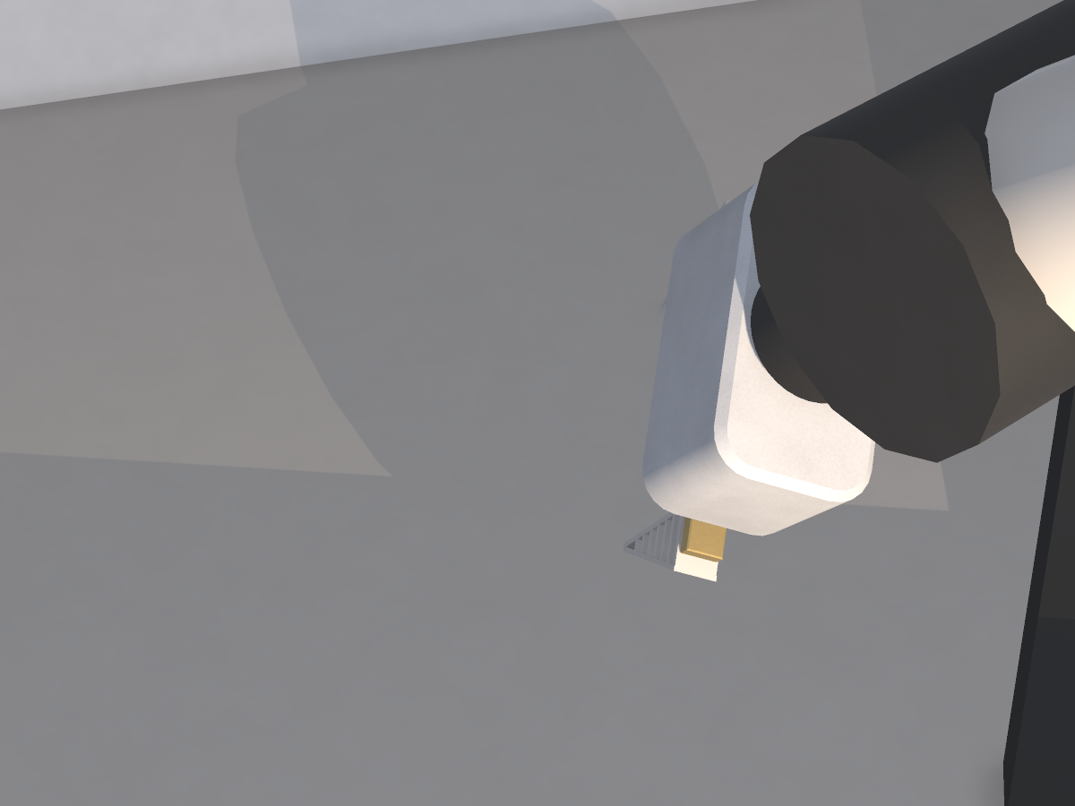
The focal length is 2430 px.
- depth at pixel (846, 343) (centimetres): 69
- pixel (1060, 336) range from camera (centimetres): 65
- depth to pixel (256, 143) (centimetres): 321
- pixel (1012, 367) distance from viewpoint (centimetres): 64
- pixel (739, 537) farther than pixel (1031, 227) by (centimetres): 202
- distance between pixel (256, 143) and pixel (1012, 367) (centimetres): 264
